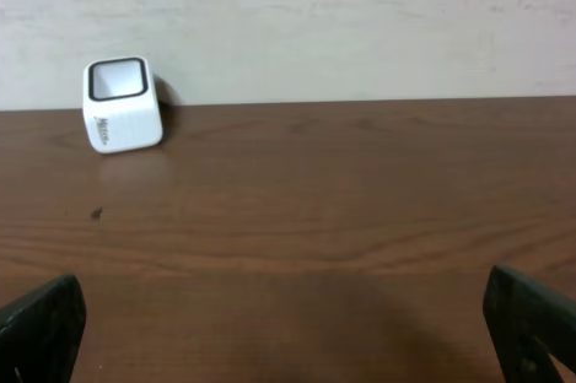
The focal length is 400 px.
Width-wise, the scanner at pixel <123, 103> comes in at 8.7 cm.
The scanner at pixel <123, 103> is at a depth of 47.6 cm.
